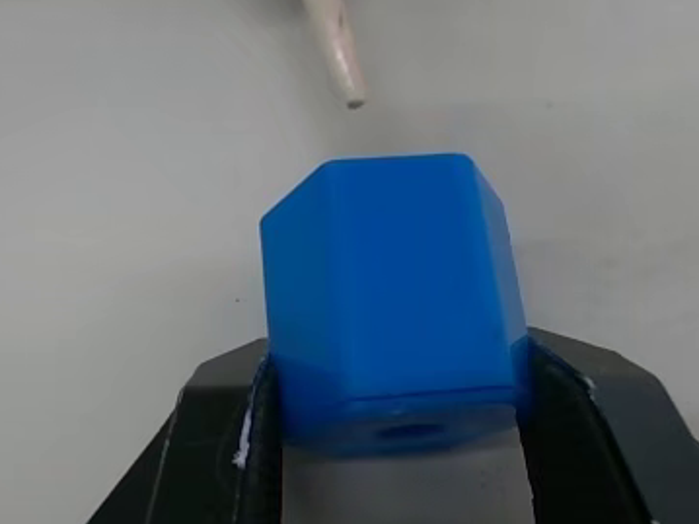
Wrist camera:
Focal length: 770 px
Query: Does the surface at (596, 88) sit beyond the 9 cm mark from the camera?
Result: Yep
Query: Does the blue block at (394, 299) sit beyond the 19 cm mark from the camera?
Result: Nope
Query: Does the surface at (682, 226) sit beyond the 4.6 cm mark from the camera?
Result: Yep
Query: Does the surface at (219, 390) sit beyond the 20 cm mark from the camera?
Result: Nope
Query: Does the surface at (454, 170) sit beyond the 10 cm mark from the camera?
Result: Nope
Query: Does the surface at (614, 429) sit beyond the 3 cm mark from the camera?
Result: Yep
